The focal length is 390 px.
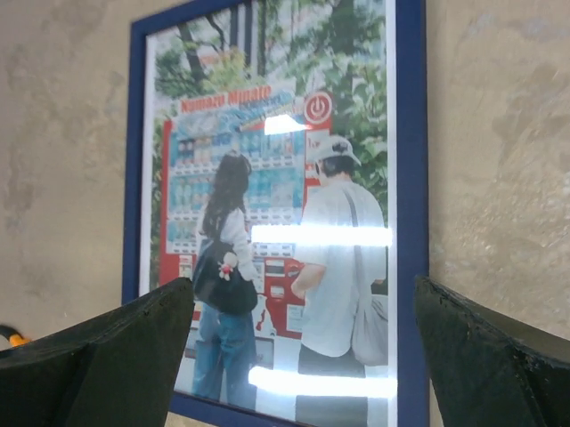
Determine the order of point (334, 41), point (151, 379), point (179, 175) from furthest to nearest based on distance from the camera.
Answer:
1. point (179, 175)
2. point (334, 41)
3. point (151, 379)

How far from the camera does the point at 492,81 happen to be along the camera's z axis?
11.03 inches

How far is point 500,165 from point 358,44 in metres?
0.152

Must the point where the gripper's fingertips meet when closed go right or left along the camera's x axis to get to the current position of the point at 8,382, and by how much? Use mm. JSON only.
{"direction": "left", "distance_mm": 47}

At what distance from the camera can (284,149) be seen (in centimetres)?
36.0

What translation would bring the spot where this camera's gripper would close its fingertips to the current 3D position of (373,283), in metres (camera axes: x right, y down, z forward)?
(0.065, 0.028, 0.161)

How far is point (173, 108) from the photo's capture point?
0.435 m

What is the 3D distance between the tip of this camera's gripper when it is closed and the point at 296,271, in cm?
20.0

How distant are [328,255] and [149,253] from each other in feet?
0.723

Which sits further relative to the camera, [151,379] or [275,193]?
[275,193]

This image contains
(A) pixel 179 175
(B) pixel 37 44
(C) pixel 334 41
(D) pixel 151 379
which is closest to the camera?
(D) pixel 151 379

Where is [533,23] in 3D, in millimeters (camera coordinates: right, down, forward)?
(179, -137, 268)

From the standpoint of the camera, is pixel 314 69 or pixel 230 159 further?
pixel 230 159

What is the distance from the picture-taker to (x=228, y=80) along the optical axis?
399 millimetres

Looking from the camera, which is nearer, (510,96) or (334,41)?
(510,96)

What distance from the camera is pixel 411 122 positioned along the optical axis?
29.3 cm

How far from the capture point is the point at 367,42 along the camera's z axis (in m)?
0.321

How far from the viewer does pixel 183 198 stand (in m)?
0.421

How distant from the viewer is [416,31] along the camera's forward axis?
29.5cm

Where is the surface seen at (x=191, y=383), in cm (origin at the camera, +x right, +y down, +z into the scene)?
(-9.6, 17.6, 39.9)

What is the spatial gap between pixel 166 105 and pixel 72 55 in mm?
224

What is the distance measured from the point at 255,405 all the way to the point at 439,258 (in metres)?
0.216

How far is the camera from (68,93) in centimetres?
55.6

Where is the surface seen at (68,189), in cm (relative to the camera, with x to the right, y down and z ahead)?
(-29.6, -3.2, 54.3)

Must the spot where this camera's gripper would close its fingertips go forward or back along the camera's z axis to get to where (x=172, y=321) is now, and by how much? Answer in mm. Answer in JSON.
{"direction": "back", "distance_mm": 22}

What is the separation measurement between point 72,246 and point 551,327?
543mm
